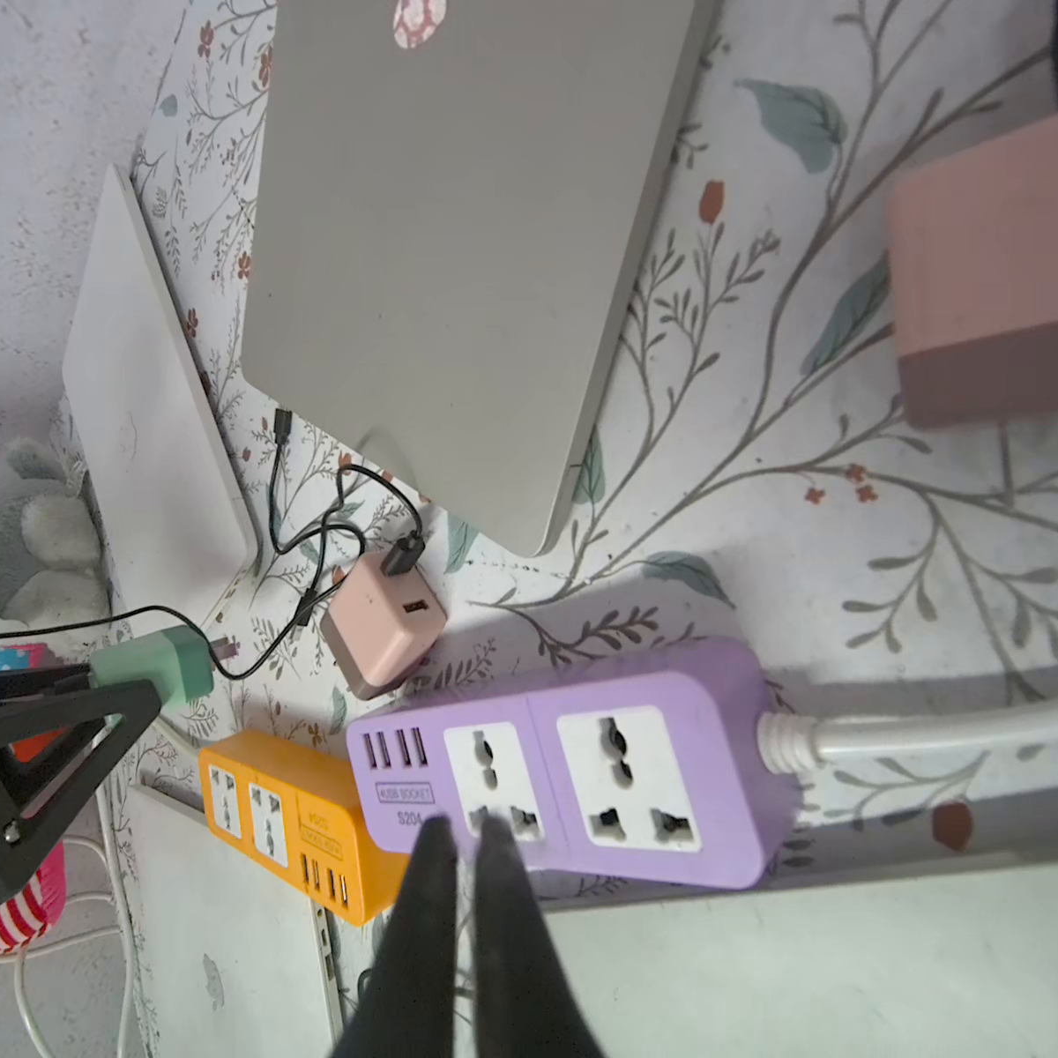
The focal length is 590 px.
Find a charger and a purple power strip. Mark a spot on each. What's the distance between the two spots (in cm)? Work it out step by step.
Charger: pixel (179, 668), depth ≈ 27.5 cm
Purple power strip: pixel (569, 759), depth ≈ 16.8 cm
Offset across the image ≈ 16.2 cm
Depth offset = 27.5 − 16.8 = 10.7 cm
Straight-line distance = √(offset across the image² + depth offset²) = √(16.2² + 10.7²) = 19.4 cm
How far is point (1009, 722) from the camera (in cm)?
12.1
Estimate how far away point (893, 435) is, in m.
0.136
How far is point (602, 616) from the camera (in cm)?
19.3
